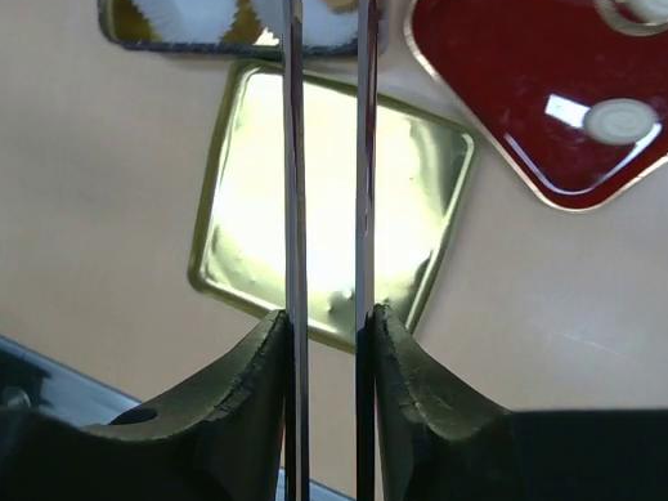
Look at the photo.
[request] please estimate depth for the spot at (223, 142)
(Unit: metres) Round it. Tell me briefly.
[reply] From where the picture was taken, the spot at (223, 142) is about 0.36 metres away.
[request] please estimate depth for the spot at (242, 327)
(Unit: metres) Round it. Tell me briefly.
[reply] From where the picture was taken, the spot at (242, 327) is about 0.40 metres away.
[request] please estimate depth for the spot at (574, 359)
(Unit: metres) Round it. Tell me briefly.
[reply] From where the picture was taken, the spot at (574, 359) is about 0.34 metres away.
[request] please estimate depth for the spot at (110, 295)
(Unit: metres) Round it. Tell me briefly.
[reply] From where the picture was taken, the spot at (110, 295) is about 0.42 metres away.
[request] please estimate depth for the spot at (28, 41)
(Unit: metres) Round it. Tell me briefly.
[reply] From where the picture was taken, the spot at (28, 41) is about 0.39 metres away.
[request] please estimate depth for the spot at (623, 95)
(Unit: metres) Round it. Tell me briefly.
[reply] From where the picture was taken, the spot at (623, 95) is about 0.29 metres away.
